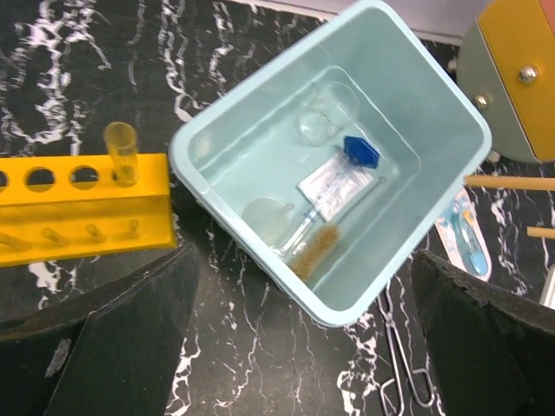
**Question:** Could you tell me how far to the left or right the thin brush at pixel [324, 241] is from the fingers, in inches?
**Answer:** right: 0.9 in

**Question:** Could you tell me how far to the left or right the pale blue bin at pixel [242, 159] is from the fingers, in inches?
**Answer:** left: 3.0 in

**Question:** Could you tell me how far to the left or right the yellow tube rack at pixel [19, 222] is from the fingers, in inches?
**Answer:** left: 10.5 in

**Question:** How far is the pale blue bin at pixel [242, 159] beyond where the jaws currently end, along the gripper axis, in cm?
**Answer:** 25.6 cm

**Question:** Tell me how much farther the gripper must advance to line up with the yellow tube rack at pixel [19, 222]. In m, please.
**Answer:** 0.131 m

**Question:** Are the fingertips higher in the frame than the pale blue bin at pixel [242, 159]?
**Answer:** no

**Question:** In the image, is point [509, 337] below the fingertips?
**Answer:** yes

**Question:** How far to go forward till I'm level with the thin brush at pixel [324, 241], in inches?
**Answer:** 7.2 in

